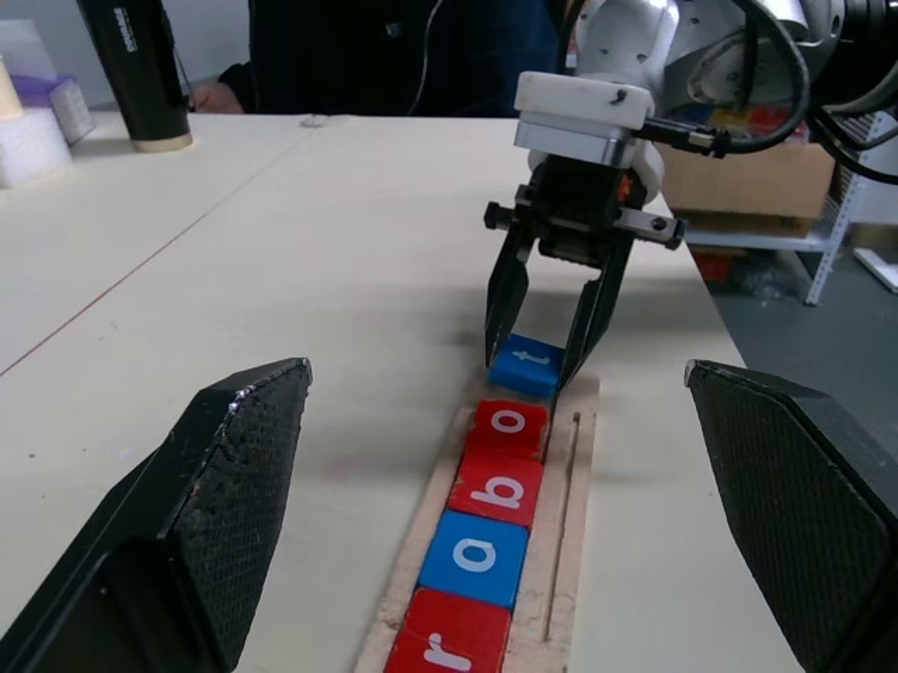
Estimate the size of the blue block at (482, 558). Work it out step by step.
True size ≈ 3.2 cm
Opposite edges: (430, 545), (521, 569)
Size in the image = √((521 − 430)² + (569 − 545)²) = 94 px
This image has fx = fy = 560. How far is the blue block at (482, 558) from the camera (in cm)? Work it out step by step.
Depth = focal length × true size / size in the image = 560 × 3.2 / 94 = 19.1 cm
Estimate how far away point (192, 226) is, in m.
0.453
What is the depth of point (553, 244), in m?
0.279
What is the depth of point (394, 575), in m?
0.189
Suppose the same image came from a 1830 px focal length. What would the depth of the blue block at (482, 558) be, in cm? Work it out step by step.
Depth = focal length × true size / size in the image = 1830 × 3.2 / 94 = 62.3 cm
